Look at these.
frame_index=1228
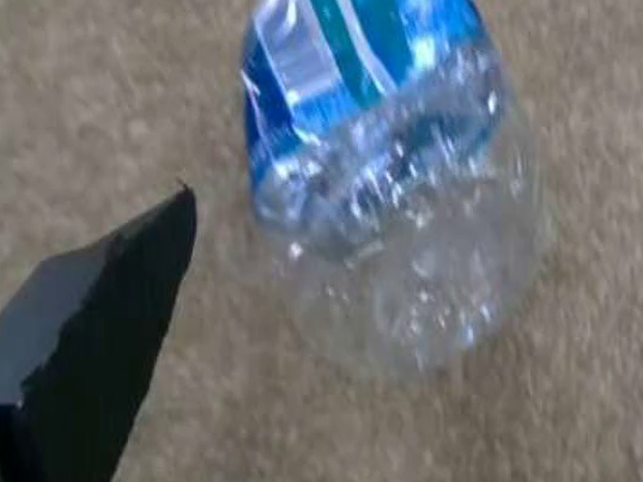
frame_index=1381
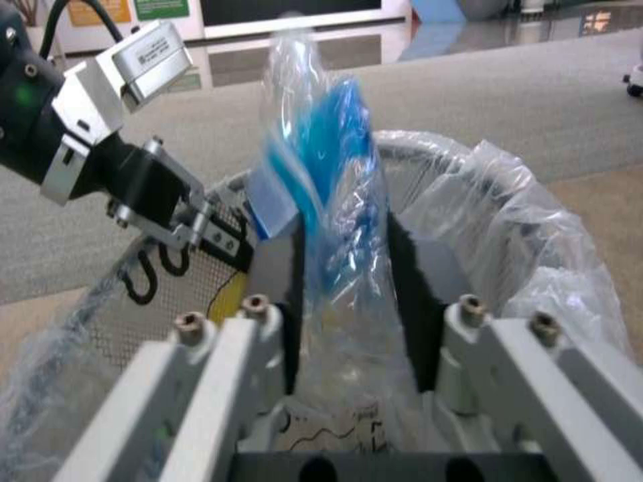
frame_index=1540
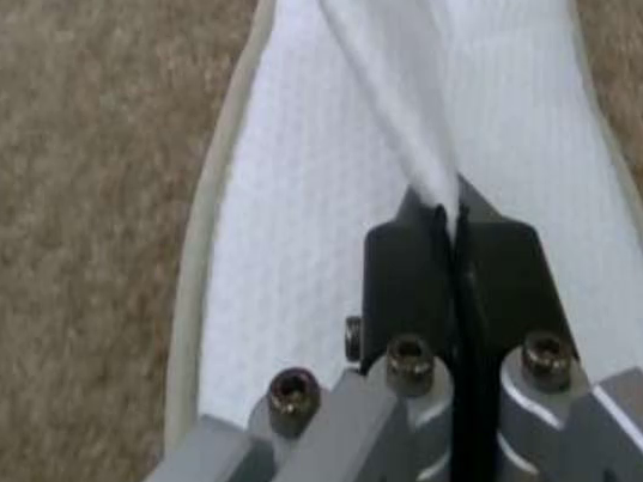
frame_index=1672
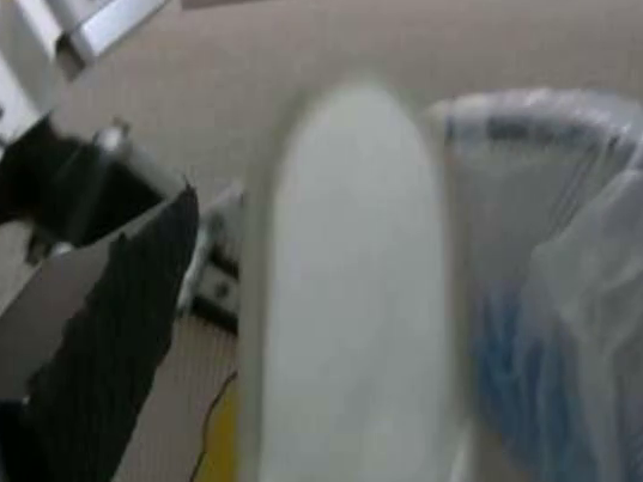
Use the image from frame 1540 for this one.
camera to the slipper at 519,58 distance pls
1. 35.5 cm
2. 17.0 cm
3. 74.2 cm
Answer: 2.
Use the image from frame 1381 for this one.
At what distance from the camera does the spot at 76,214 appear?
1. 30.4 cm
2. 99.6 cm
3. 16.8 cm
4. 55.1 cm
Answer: 2.
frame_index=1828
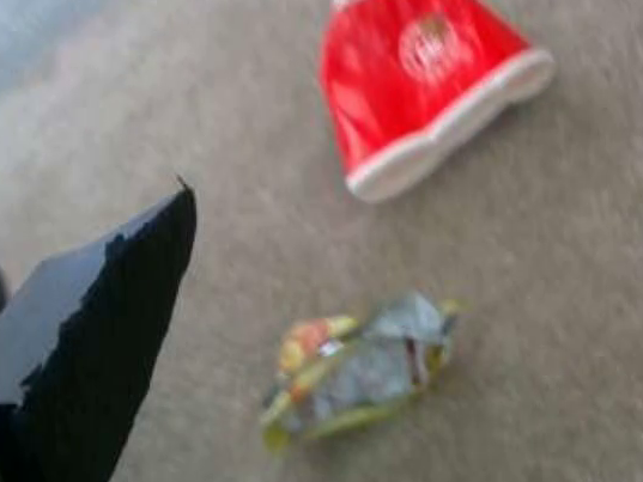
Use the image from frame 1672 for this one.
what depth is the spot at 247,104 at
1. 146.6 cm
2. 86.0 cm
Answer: 1.
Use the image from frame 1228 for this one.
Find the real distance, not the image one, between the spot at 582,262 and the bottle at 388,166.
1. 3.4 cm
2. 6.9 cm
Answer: 2.
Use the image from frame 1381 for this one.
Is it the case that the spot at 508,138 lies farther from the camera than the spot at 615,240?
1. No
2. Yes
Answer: 2.
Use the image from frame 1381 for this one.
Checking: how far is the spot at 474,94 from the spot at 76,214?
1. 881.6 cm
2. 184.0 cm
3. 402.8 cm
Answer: 2.
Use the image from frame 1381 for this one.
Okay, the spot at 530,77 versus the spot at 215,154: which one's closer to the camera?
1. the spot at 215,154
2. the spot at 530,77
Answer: 1.
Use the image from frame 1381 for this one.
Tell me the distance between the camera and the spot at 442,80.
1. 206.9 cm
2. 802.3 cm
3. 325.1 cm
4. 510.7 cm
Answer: 1.
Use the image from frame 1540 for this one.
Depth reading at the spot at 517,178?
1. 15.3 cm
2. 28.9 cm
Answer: 1.
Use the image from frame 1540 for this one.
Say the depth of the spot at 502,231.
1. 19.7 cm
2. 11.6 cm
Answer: 2.
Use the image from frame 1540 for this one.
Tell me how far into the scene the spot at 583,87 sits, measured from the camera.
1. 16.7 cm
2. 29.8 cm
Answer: 1.
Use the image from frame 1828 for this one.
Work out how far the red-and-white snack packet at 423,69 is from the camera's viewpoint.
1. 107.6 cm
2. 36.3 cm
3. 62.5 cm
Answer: 2.
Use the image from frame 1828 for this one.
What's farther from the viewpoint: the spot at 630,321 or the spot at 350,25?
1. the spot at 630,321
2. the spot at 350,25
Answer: 2.
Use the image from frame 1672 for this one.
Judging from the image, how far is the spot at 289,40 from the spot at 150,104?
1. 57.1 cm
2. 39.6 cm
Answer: 1.
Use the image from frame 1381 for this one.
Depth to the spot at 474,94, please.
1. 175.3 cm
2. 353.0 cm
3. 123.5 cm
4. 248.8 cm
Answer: 1.
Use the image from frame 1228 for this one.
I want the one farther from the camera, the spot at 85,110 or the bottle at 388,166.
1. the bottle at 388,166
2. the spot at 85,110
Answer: 2.
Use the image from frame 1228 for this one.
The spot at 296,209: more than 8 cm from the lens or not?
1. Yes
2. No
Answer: 1.
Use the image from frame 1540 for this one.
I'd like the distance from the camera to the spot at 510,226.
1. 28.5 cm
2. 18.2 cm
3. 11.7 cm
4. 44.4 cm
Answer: 3.
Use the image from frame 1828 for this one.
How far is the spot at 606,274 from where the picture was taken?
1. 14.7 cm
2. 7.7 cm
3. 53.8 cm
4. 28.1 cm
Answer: 4.
